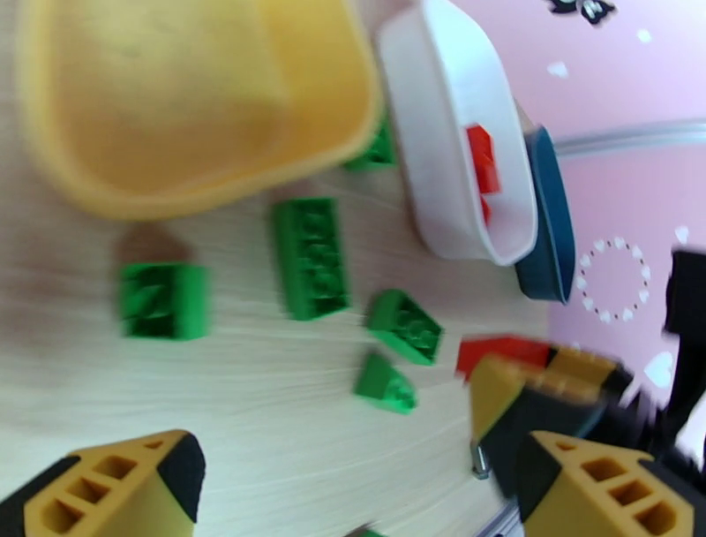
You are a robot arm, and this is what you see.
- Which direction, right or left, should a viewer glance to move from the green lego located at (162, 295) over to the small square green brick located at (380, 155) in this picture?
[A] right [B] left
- [A]
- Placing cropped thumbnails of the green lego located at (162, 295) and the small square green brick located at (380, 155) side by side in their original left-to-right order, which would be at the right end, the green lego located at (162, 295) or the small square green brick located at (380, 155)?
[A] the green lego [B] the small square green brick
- [B]
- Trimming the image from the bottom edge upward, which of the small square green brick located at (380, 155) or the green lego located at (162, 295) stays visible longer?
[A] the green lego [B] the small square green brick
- [B]
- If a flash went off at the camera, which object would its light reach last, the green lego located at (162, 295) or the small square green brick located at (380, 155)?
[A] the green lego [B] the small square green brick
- [B]
